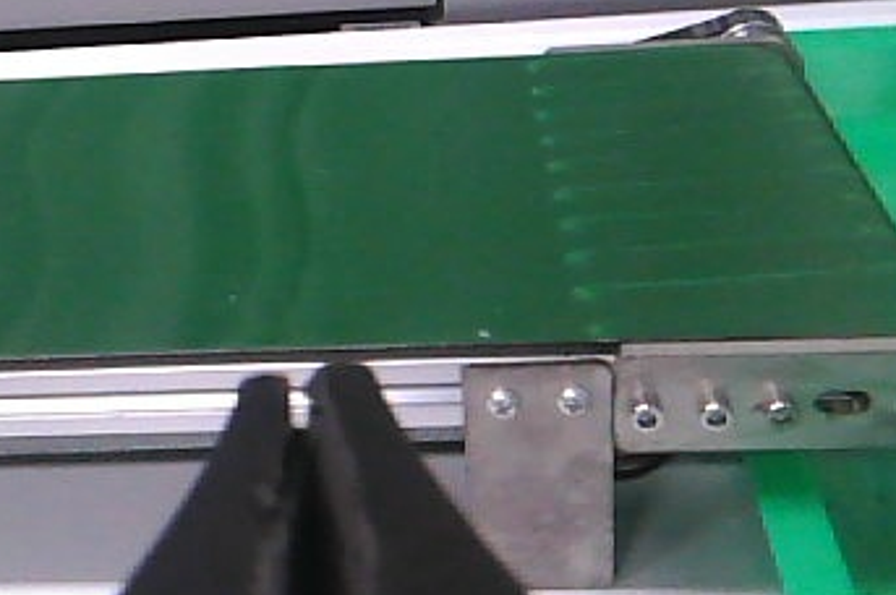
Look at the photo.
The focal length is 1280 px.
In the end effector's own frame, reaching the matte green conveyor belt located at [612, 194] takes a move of 3 inches right, 3 inches down and 9 inches forward.
